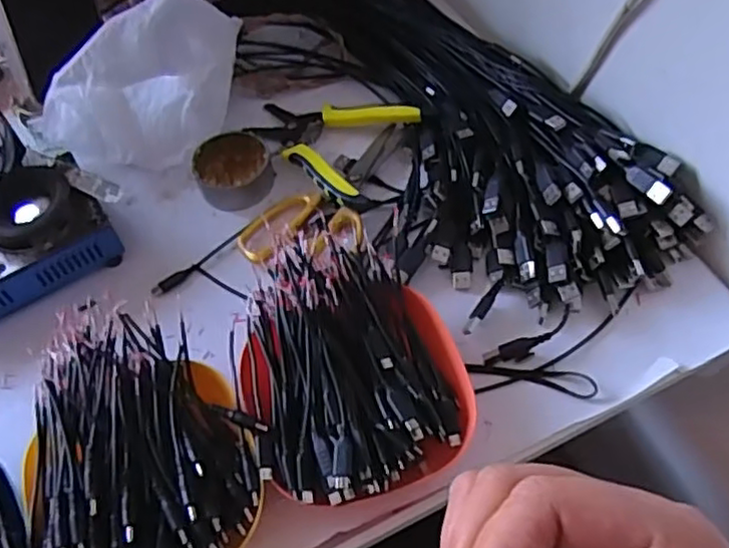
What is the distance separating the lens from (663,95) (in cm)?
47.1

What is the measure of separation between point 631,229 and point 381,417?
222 millimetres

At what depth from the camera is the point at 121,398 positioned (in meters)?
0.408

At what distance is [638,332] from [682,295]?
45 millimetres

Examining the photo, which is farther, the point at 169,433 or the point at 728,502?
the point at 728,502

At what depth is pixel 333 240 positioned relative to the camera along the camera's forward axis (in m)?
0.468

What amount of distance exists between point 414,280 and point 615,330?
14.3cm

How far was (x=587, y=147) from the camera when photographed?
49.5 centimetres

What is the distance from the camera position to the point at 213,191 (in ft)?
1.772

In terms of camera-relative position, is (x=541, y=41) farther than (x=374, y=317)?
Yes

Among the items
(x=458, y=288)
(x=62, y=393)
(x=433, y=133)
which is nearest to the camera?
(x=62, y=393)

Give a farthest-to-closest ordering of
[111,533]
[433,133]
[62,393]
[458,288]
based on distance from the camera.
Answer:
[433,133]
[458,288]
[62,393]
[111,533]

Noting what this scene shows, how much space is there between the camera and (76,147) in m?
0.576

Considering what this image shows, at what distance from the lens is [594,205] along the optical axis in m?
0.472

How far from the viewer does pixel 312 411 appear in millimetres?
404

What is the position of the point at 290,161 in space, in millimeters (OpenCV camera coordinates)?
(-62, -94, 562)

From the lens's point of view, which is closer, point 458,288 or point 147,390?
point 147,390

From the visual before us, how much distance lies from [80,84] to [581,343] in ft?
1.473

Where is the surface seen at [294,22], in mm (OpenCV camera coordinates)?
(-63, -227, 606)

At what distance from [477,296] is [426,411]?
0.111 m

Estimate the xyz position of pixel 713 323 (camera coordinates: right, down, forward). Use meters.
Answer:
(0.238, 0.034, 0.459)

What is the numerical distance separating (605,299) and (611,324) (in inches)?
0.70

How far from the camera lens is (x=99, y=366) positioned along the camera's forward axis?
0.419m
